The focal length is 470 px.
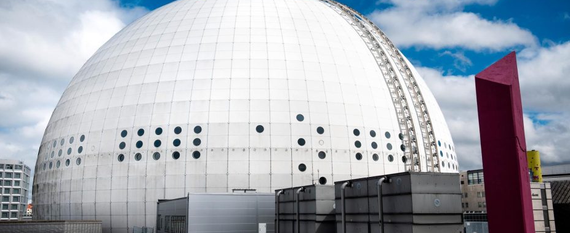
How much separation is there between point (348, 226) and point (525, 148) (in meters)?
8.24

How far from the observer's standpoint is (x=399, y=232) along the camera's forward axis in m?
16.9

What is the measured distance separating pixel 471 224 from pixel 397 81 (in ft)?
52.5

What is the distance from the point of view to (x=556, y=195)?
6606 cm

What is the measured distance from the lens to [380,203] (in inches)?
704

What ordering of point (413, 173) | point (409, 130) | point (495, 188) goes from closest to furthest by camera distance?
point (495, 188) → point (413, 173) → point (409, 130)

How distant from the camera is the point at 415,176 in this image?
54.2ft

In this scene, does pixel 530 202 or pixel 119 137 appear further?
pixel 119 137

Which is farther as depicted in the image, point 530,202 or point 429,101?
point 429,101

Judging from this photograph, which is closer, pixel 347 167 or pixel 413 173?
pixel 413 173

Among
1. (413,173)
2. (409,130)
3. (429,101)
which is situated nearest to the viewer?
(413,173)

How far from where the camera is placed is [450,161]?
139 feet

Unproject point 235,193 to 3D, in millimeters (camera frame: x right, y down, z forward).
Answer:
(-3304, 5107, 31196)

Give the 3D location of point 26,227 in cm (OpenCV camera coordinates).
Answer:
(-1967, 842, 3552)

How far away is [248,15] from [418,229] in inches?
1152

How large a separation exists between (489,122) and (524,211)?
8.64 feet

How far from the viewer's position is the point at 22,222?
117 ft

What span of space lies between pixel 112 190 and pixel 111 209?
1.54 m

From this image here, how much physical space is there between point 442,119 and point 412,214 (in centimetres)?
3227

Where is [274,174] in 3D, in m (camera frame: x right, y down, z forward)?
(-0.76, 4.09, 32.94)

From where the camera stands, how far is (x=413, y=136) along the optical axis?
37.3 m

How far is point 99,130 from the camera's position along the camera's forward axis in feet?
120

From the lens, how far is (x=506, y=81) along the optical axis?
44.7ft
